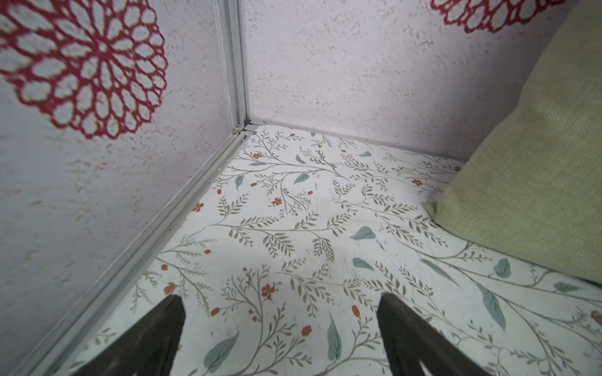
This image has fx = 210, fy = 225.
Input: How close are the fingertips to the green cushion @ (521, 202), distance-wise (inches)? Reply in plain English.
Output: The distance separating the green cushion from the fingertips is 9.4 inches.
